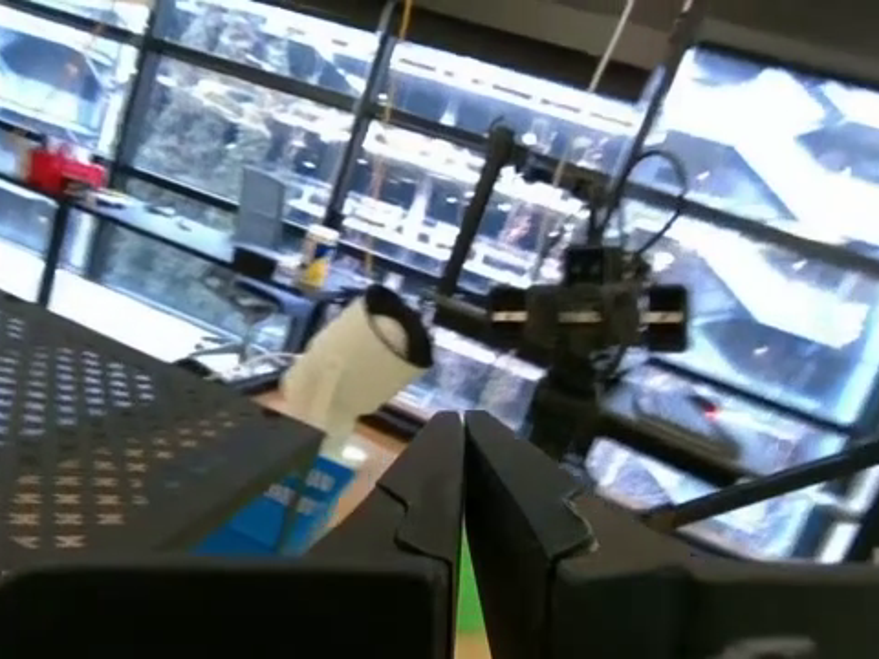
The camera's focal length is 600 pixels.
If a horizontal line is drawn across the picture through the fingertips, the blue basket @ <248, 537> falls below it.
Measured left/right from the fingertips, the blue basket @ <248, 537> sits 4.2 inches to the left.
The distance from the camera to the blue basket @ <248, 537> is 14.4 inches.
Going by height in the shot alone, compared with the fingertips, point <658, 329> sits higher.
